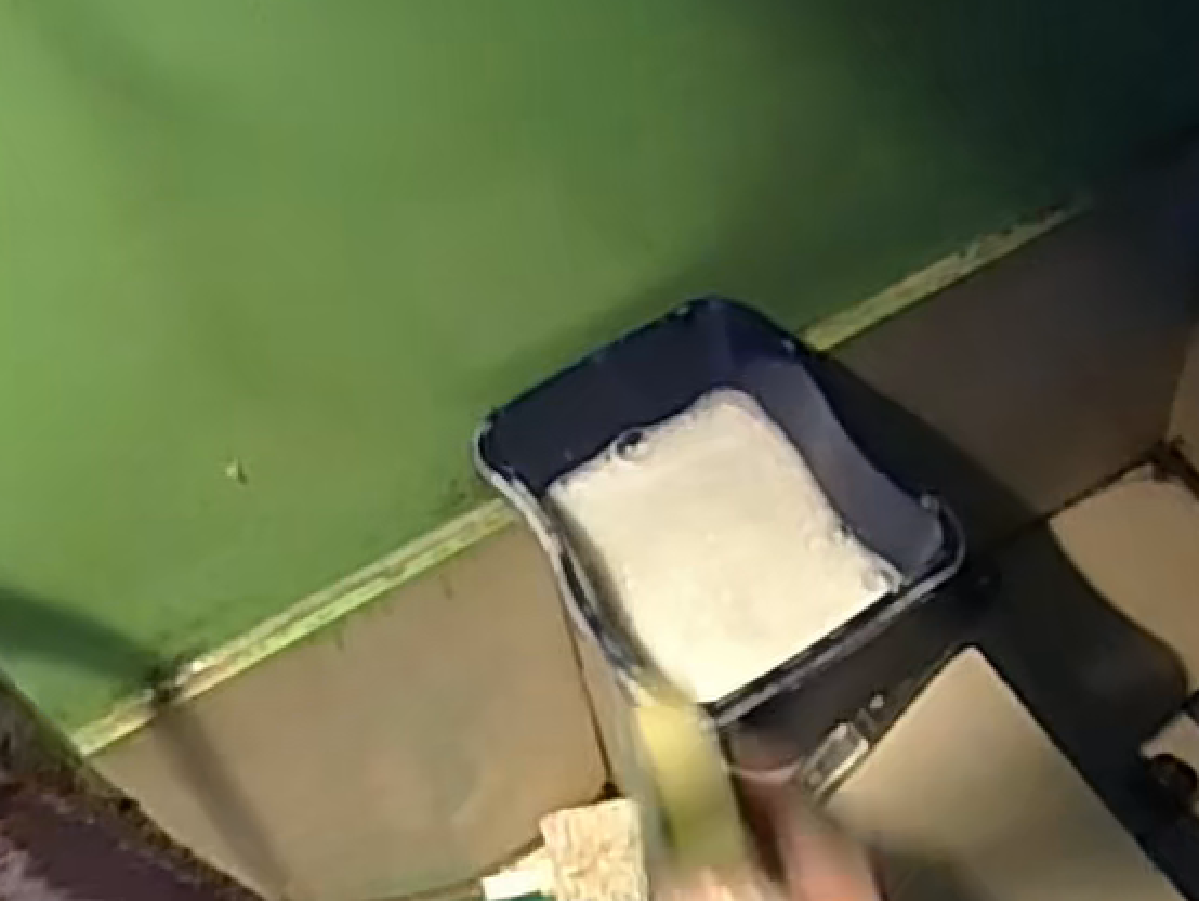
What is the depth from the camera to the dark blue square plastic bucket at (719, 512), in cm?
68.5
